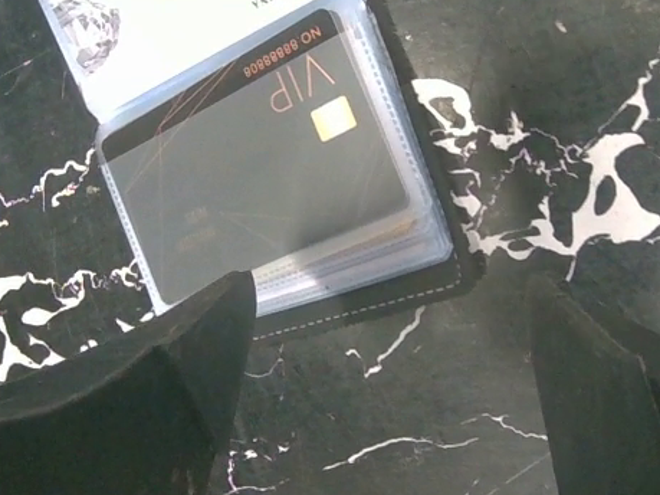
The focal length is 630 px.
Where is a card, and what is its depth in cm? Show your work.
Position in the image: (253, 171)
Edges: (213, 74), (287, 255)
Size in the image = √((287 - 213)² + (255 - 74)²) = 196 px
Physical size ≈ 5.4 cm
Distance = focal length × physical size / size in the image = 630 × 5.4 / 196 = 17.4 cm
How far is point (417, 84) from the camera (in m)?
0.166
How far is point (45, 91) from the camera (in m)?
0.206
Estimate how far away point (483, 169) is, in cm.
16.5
